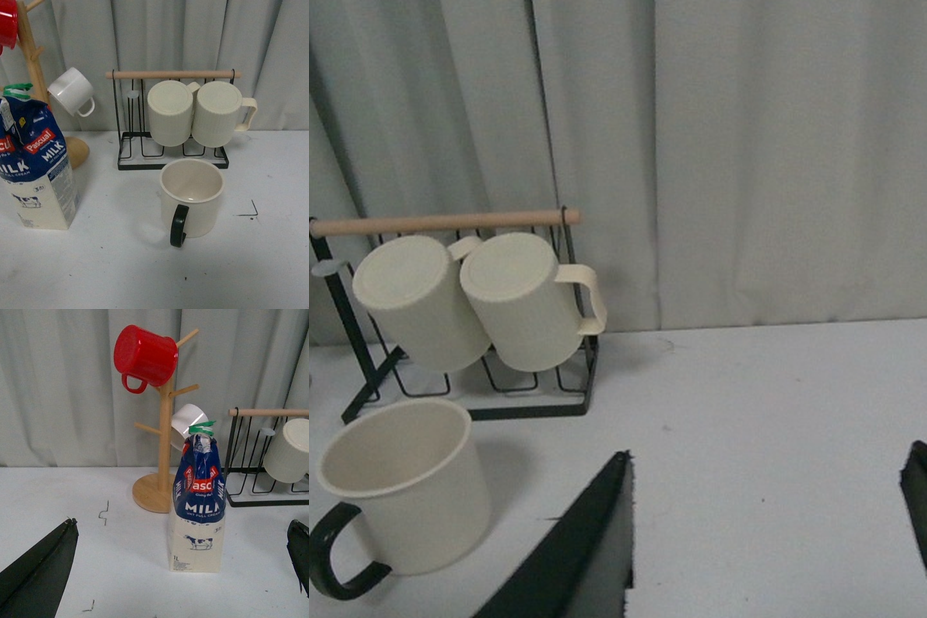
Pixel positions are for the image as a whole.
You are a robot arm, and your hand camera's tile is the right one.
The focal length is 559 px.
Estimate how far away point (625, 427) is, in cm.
50.2
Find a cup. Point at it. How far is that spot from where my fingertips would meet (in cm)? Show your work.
Where the fingertips would meet: pixel (742, 457), depth ≈ 10.0 cm
Cup: pixel (404, 485), depth ≈ 32.6 cm
Forward = object depth - fingertip depth = 32.6 - 10.0 = 22.6 cm
Right of the fingertips ≈ -18.1 cm
Down from the fingertips ≈ 6.8 cm
Straight-line distance = √(forward² + right² + down²) = √(22.6² + (-18.1)² + 6.8²) = 29.7 cm
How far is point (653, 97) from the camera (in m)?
0.48
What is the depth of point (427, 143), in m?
0.51
